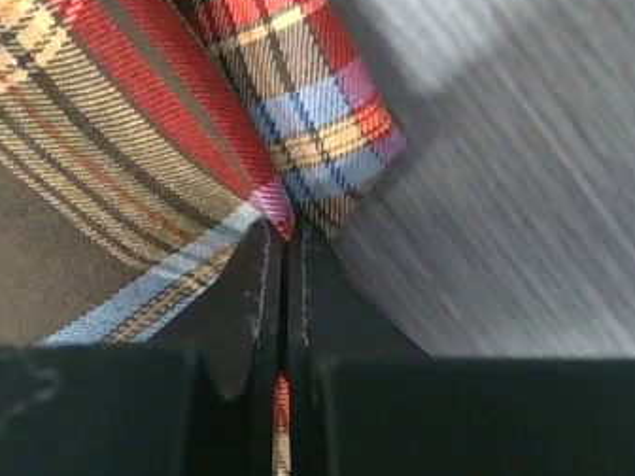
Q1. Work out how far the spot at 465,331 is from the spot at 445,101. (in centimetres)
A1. Around 4.8 centimetres.

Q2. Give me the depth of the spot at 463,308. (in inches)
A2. 5.8 inches, roughly.

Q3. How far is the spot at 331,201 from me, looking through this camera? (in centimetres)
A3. I'd say 13.0 centimetres.

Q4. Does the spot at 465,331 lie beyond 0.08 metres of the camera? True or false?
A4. true

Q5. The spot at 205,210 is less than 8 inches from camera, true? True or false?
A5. true

